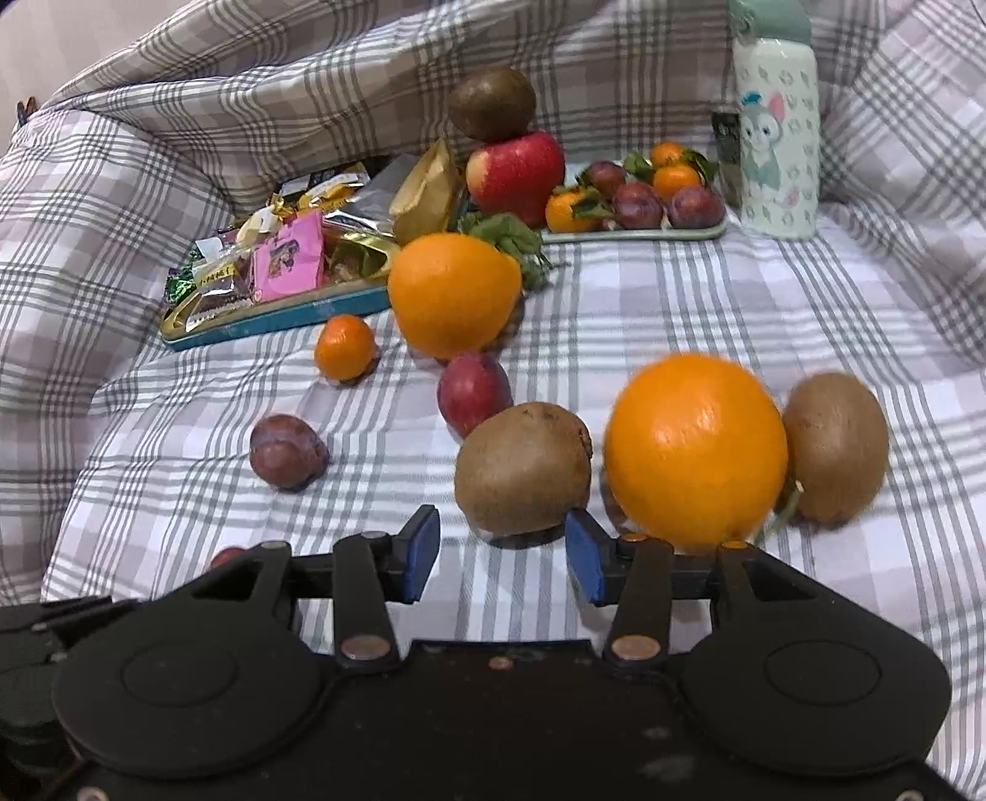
What's the distance to the fruit tray at (635, 235) from the camera position?
A: 0.469 m
B: 0.757 m
C: 0.291 m

C

How wide do my fingers need to spread to hold the kiwi at (522, 469)?
A: 0.051 m
B: 0.019 m
C: 0.011 m
D: 0.031 m

A

I need the actual distance from the fruit tray at (635, 235) to the kiwi at (522, 469), not the on-screen one.
A: 0.118 m
B: 0.380 m
C: 0.211 m

C

